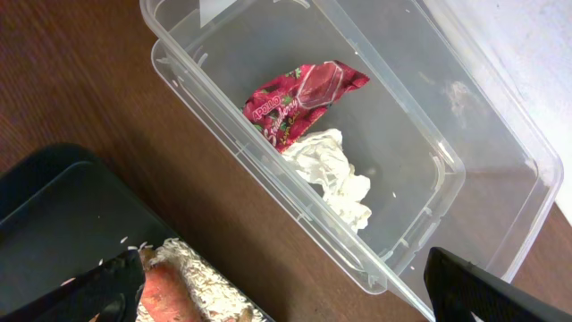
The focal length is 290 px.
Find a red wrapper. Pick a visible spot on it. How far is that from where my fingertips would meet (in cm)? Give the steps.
Where the fingertips would meet: pixel (283, 264), depth: about 9.5 cm
Red wrapper: pixel (299, 98), depth: about 27.8 cm
Forward = object depth - fingertip depth = 27.8 - 9.5 = 18.3 cm
Right of the fingertips: about 1.3 cm
Down from the fingertips: about -9.4 cm
Total distance = sqrt(forward^2 + right^2 + down^2) = sqrt(18.3^2 + 1.3^2 + (-9.4)^2) = 20.6 cm
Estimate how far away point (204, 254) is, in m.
0.257
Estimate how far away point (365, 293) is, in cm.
30.1
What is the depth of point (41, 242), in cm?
22.0
